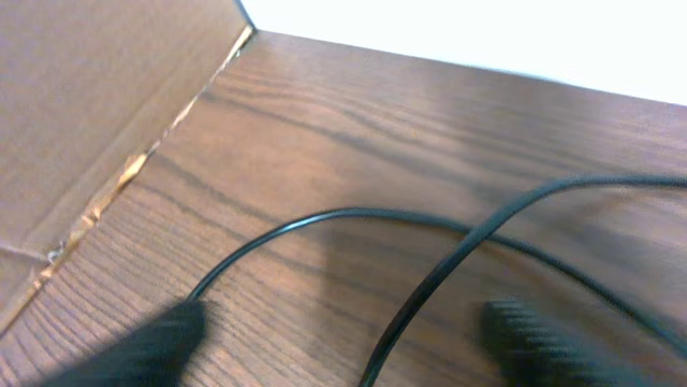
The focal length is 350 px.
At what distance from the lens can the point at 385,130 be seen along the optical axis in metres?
0.21

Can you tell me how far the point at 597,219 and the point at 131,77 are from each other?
0.897 feet

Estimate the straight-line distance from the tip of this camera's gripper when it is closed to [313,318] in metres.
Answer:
0.08

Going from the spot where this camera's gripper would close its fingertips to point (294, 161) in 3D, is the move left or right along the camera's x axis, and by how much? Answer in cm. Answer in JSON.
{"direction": "left", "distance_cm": 3.1}

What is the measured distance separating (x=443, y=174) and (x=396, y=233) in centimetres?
4.1

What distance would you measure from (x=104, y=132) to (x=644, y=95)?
0.31 metres

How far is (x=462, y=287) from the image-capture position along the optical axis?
0.515 ft

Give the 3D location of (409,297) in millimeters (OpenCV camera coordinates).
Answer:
(29, 47, 160)

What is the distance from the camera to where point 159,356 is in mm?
76

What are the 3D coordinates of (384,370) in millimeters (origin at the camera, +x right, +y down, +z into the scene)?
(17, 76, 149)

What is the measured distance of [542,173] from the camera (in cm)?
17.2

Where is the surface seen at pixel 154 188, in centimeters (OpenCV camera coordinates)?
(-13.1, -0.4, 23.7)

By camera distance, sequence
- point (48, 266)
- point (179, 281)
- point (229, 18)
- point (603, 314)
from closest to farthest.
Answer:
point (603, 314)
point (179, 281)
point (48, 266)
point (229, 18)

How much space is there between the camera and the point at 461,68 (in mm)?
217

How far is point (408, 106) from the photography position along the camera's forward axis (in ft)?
0.70

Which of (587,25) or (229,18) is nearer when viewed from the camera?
(587,25)

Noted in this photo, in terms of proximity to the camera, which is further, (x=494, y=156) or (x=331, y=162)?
(x=331, y=162)

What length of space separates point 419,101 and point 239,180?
0.12 m

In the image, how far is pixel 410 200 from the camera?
0.18 metres

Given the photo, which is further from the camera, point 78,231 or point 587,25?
point 78,231

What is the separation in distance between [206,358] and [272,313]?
0.128 feet

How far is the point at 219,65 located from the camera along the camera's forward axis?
0.27 metres

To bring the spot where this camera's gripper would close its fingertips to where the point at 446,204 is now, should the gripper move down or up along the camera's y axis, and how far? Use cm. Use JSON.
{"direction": "up", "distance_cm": 2.8}

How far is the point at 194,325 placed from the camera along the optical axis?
0.09 m

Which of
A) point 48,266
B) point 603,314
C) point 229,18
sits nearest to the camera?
point 603,314

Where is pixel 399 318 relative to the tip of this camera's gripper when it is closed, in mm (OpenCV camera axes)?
(25, 22, 61)

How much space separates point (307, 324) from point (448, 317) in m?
0.07
